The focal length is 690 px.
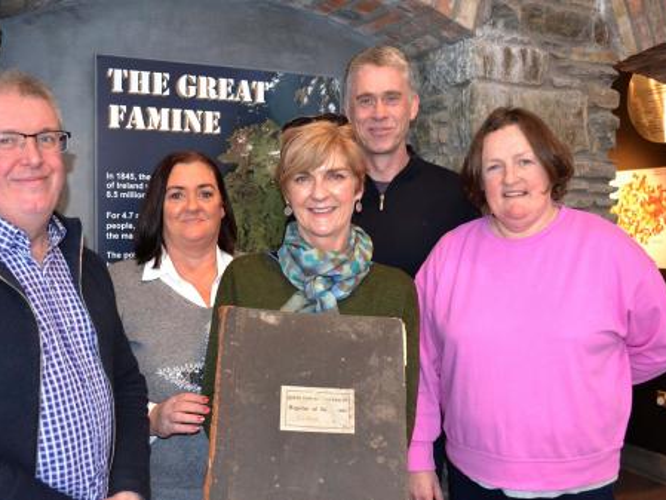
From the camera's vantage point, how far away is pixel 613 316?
1775 millimetres

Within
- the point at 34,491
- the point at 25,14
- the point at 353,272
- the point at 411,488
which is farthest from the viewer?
the point at 25,14

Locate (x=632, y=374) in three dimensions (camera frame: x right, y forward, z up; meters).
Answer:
(0.85, 2.03, -0.36)

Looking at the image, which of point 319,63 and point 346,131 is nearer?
point 346,131

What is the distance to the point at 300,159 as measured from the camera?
1.56 metres

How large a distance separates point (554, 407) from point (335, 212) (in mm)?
722

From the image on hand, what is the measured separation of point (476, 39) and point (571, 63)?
50cm

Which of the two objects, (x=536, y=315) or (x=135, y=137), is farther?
(x=135, y=137)

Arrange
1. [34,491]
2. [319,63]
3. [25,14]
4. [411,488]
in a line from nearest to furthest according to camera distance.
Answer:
1. [34,491]
2. [411,488]
3. [25,14]
4. [319,63]

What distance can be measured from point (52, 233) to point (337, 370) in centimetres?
69

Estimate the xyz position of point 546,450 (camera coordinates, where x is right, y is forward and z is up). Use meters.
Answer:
(0.52, 1.74, -0.49)

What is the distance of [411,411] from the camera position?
5.08 feet

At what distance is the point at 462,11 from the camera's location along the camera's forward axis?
296 cm

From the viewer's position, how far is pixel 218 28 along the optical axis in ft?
9.97

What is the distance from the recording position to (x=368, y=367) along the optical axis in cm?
136

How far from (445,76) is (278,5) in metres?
0.83

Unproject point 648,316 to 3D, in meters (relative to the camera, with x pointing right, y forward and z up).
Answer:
(0.81, 1.83, -0.17)

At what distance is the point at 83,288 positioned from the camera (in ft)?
4.93

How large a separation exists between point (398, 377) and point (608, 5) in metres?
2.63

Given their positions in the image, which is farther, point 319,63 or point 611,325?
point 319,63

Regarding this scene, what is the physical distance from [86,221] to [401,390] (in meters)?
1.86

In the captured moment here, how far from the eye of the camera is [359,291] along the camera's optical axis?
1.56 m

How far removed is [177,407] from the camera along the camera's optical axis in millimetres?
1616
